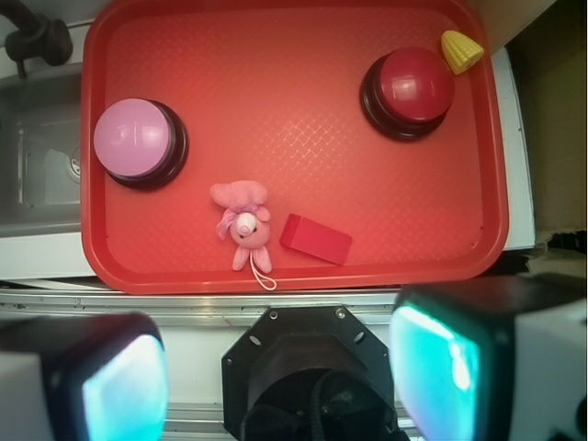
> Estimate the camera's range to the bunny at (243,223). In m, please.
0.256 meters
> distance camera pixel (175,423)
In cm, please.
27.8 centimeters
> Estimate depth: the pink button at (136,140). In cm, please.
25.8 centimeters
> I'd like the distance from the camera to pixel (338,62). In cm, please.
29.7 centimeters
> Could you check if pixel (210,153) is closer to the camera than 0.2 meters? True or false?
False
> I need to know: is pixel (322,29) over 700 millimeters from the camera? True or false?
False
